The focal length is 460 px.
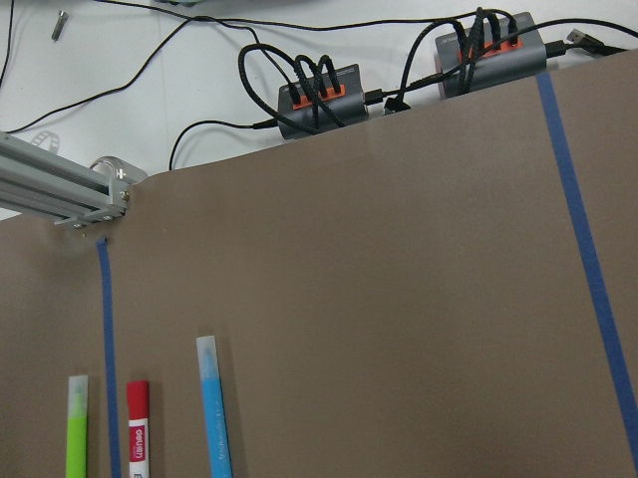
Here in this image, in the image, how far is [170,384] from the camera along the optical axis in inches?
15.55

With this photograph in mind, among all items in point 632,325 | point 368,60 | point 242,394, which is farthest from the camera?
point 368,60

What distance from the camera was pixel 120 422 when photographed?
40.3cm

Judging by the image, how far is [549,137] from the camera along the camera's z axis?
345mm

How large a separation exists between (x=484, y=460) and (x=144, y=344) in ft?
0.96

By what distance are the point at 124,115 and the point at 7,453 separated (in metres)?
0.40

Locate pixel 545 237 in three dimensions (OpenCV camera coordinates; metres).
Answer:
(0.164, 0.000, 0.333)

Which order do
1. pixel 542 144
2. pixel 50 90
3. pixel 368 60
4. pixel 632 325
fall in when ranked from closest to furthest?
pixel 632 325 < pixel 542 144 < pixel 368 60 < pixel 50 90

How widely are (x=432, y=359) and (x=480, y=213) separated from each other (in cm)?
11.6

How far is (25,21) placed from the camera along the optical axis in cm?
68.1

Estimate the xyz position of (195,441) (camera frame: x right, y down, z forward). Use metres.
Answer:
(-0.102, 0.169, 0.380)

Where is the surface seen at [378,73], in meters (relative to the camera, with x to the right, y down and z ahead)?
(0.065, -0.182, 0.509)

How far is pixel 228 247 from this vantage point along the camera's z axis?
403 mm

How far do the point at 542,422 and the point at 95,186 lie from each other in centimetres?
39.9

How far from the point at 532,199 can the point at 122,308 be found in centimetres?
36.0

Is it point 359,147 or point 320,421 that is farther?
point 359,147

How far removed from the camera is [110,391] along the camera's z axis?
0.41m

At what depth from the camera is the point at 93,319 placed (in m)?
0.43

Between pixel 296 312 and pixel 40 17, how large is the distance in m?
0.63

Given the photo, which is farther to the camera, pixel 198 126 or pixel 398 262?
pixel 198 126

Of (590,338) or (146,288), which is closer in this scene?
(590,338)

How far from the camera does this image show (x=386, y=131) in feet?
1.25

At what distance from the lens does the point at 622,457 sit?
0.30 meters
